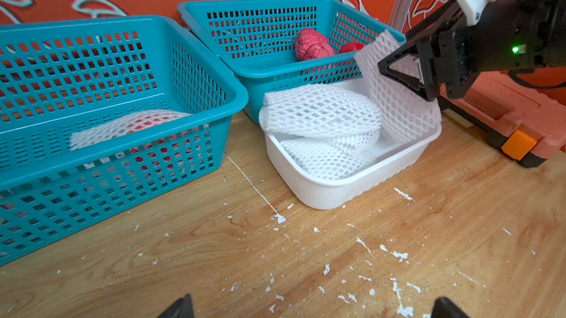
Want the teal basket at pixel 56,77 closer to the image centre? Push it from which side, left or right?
left
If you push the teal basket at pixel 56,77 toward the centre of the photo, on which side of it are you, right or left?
left
